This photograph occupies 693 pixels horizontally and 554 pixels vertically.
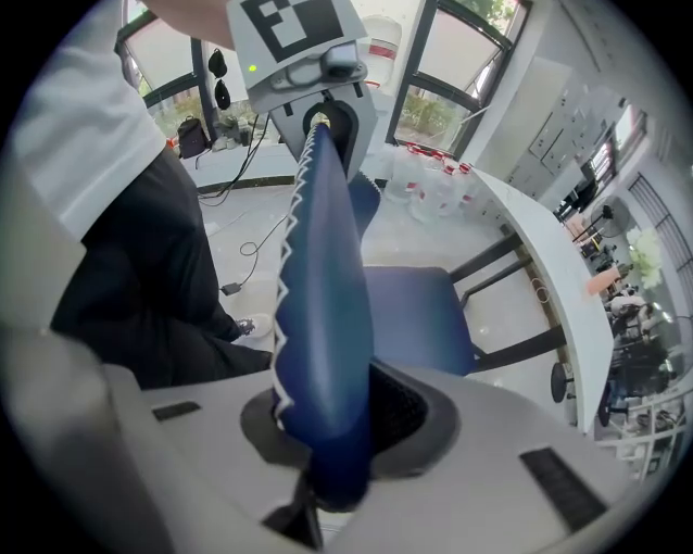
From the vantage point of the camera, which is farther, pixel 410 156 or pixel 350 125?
pixel 410 156

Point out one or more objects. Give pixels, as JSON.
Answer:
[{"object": "backrest", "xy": [324, 315]}]

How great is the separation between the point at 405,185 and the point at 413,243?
544 mm

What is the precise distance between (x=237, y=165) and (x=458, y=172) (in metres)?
1.807

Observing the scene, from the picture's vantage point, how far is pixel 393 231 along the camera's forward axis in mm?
1237

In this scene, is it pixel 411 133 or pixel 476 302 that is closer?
pixel 476 302

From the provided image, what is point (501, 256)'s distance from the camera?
44.1 centimetres

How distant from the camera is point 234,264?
3.107 feet

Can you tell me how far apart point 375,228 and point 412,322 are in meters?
0.935

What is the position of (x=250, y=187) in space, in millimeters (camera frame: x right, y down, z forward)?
(-902, -831, 1294)

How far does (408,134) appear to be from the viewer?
135.2 cm

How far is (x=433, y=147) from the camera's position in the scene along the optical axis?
1455mm

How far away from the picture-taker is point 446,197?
1.093 m

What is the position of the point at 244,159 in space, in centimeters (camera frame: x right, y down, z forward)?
(-85.4, -97.6, 106.5)

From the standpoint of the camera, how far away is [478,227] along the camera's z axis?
145.9cm

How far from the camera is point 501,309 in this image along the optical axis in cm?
98.9

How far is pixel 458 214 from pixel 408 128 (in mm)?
1083

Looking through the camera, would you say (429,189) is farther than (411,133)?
No
